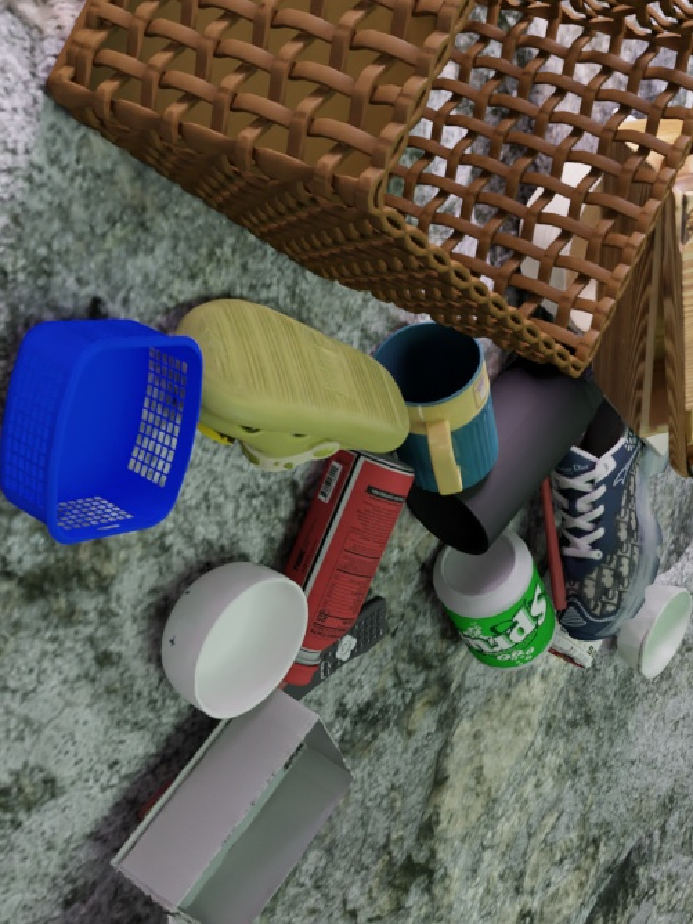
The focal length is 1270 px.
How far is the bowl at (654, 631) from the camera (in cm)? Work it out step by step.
Endpoints: (683, 588), (631, 667)
True size ≈ 11.2 cm
Apparent size = √((683 − 631)² + (667 − 588)²) = 95 px
Depth = focal length × true size / apparent size = 1270 × 11.2 / 95 = 149.7 cm
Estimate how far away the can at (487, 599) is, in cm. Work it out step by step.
Endpoints: (450, 546), (504, 668)
True size ≈ 11.9 cm
Apparent size = √((504 − 450)² + (668 − 546)²) = 133 px
Depth = focal length × true size / apparent size = 1270 × 11.9 / 133 = 113.6 cm
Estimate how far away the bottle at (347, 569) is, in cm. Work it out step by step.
Endpoints: (376, 455), (283, 684)
True size ≈ 18.0 cm
Apparent size = √((376 − 283)² + (684 − 455)²) = 247 px
Depth = focal length × true size / apparent size = 1270 × 18.0 / 247 = 92.6 cm
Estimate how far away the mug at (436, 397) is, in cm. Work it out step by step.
Endpoints: (417, 323), (457, 493)
True size ≈ 12.9 cm
Apparent size = √((457 − 417)² + (493 − 323)²) = 175 px
Depth = focal length × true size / apparent size = 1270 × 12.9 / 175 = 93.6 cm
